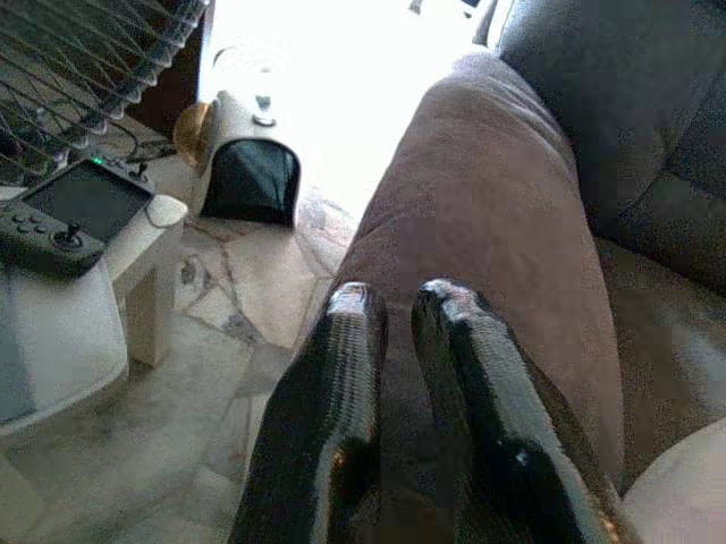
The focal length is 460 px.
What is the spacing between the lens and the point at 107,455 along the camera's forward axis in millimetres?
670

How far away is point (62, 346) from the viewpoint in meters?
0.358

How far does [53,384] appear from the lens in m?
0.342

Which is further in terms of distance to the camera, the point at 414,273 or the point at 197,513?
the point at 197,513

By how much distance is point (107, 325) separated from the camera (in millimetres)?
394

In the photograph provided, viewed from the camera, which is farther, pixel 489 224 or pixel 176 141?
pixel 176 141

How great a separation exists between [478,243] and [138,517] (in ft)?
2.065

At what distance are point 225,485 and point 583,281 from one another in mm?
611

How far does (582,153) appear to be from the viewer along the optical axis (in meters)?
0.638

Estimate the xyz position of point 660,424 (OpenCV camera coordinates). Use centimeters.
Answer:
(30.2, 16.0, 46.6)

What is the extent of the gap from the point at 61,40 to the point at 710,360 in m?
0.699

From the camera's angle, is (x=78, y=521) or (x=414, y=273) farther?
(x=78, y=521)

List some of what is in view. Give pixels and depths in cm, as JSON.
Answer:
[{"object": "handheld controller", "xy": [68, 209], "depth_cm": 41.5}]

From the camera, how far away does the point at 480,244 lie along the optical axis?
321 millimetres

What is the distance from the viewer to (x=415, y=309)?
0.103m

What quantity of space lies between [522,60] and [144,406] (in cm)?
77.7

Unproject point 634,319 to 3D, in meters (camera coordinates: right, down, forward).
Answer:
(0.333, 0.062, 0.566)

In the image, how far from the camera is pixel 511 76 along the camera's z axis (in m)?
0.616
